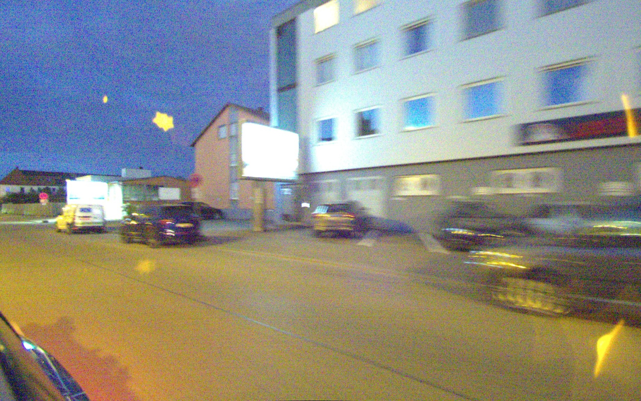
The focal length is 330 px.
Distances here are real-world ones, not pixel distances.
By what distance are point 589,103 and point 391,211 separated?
8298 millimetres

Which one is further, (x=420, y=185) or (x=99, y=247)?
(x=420, y=185)

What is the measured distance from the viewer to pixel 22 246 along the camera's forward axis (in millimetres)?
12399

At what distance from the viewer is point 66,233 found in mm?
19478

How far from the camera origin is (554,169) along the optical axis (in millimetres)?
12011

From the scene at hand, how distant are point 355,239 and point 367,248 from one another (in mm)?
2007

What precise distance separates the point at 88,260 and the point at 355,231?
874cm

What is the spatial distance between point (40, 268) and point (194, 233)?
540 cm

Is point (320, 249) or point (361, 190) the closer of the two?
point (320, 249)

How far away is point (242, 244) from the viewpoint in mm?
12747

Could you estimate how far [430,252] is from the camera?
9538 mm

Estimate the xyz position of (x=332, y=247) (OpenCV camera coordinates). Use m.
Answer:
(0.56, 1.55, 11.15)

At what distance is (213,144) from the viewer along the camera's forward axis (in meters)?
33.5

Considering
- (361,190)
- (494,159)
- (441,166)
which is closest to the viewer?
(494,159)

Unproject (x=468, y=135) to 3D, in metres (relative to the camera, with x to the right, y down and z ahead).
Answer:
(6.25, -2.51, 13.59)

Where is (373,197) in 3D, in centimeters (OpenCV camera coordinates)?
(289, -11, 1677)

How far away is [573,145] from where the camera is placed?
37.6 feet

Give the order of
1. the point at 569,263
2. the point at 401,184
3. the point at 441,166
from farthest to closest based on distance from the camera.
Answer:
the point at 401,184 > the point at 441,166 > the point at 569,263

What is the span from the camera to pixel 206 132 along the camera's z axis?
1348 inches

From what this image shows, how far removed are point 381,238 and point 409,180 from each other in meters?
4.35

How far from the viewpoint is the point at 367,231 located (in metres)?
15.1

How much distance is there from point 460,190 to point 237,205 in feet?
70.7

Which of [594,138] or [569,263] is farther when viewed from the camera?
[594,138]
